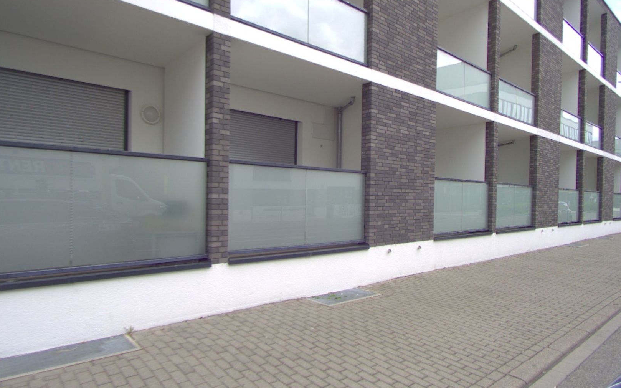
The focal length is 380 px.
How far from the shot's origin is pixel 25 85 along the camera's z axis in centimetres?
491

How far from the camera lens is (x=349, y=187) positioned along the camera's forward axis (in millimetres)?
6184

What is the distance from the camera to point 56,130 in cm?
512

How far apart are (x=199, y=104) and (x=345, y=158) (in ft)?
12.9

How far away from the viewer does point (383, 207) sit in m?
6.61

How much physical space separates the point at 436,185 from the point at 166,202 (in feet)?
17.4

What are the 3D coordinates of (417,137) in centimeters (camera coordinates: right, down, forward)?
(204, -102, 728)

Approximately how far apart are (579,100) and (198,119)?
599 inches

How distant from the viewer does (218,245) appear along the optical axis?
4.55m

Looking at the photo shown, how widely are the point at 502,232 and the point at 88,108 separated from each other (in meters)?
9.36

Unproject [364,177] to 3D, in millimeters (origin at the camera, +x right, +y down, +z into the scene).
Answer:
(905, -259, 6418)

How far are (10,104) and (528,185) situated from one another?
466 inches

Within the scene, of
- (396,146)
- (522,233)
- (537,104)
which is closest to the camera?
(396,146)

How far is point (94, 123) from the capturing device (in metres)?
5.42

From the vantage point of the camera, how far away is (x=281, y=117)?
7.54 m

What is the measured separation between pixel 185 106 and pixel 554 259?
29.7 feet

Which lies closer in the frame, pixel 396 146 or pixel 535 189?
pixel 396 146

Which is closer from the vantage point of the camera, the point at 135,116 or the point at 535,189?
the point at 135,116

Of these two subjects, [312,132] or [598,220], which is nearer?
[312,132]

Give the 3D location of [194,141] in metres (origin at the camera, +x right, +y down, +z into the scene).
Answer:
(-1.52, -0.67, 4.99)

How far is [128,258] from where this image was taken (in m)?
4.14

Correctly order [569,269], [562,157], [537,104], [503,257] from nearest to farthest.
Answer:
1. [569,269]
2. [503,257]
3. [537,104]
4. [562,157]

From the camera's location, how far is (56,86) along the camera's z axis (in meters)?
5.14
